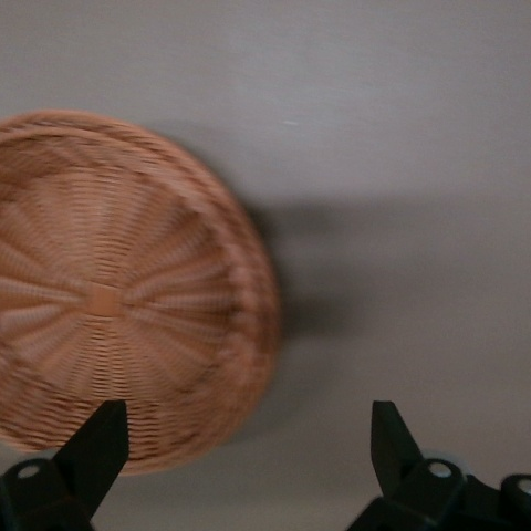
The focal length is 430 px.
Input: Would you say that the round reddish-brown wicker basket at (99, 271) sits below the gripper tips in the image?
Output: No.
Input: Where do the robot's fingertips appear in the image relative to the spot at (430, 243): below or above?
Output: The robot's fingertips appear below the spot at (430, 243) in the image.
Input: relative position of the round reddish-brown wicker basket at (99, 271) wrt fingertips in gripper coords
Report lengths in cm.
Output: Estimate: 14.1 cm left, 2.0 cm up and 19.9 cm forward.
